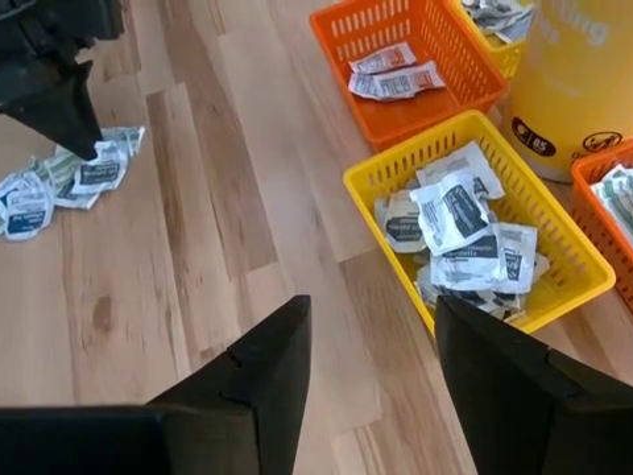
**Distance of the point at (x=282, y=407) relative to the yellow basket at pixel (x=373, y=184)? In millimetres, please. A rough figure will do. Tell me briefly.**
Roughly 260 mm in a straight line.

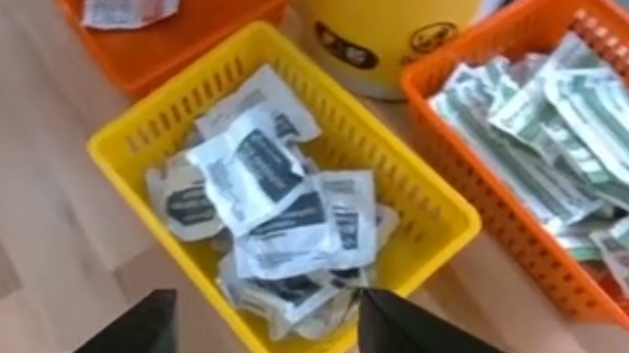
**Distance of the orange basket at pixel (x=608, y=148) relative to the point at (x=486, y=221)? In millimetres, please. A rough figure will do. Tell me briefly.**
Roughly 65 mm in a straight line.

